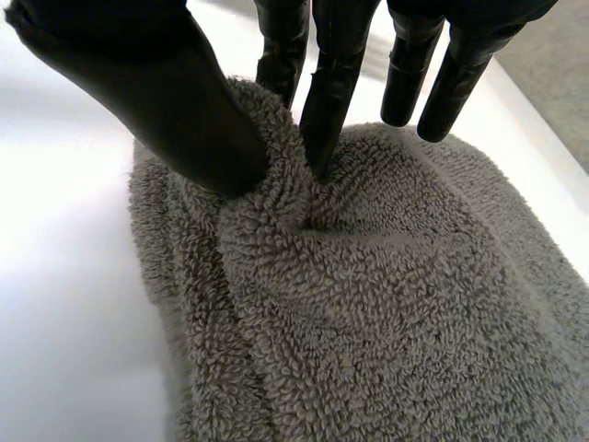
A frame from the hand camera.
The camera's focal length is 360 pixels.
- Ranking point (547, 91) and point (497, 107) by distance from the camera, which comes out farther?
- Point (547, 91).
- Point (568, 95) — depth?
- 634 millimeters.
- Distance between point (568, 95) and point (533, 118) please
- 80 millimeters.
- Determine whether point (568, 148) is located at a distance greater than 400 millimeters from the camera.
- Yes.
